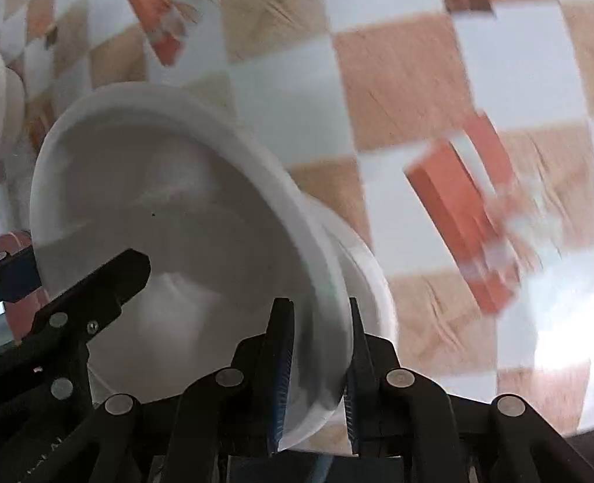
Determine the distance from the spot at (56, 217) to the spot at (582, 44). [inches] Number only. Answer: 10.2
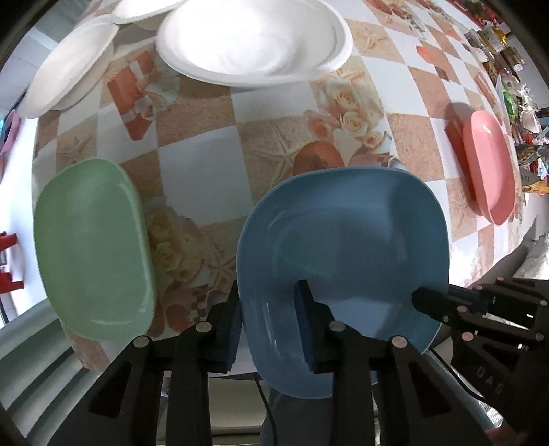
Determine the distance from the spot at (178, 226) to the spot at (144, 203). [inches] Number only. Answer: 1.0
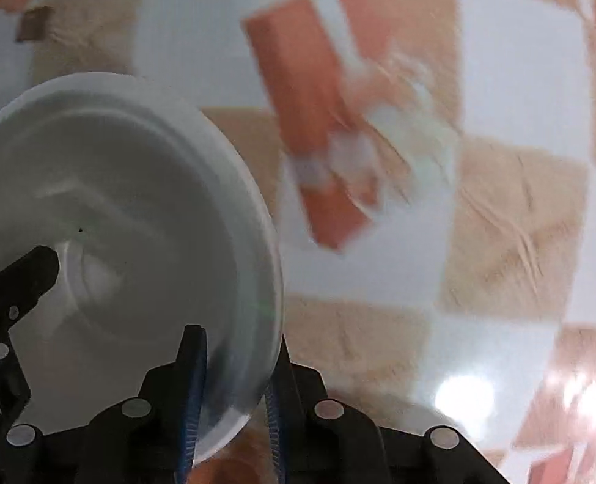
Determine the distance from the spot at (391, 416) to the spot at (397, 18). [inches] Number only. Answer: 6.1
